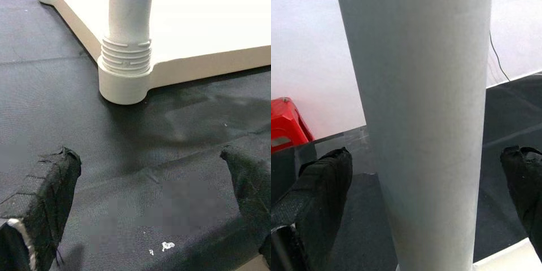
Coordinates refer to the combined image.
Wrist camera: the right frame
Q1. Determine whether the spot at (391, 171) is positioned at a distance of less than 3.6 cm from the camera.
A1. No.

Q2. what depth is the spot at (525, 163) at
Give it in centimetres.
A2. Approx. 8.2 cm.

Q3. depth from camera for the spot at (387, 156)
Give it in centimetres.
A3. Approx. 8.2 cm.

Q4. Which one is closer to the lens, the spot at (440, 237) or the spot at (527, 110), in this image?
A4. The spot at (440, 237).

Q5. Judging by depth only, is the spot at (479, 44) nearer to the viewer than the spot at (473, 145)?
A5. Yes.

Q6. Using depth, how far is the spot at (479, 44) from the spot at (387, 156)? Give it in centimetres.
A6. Approx. 4.6 cm.

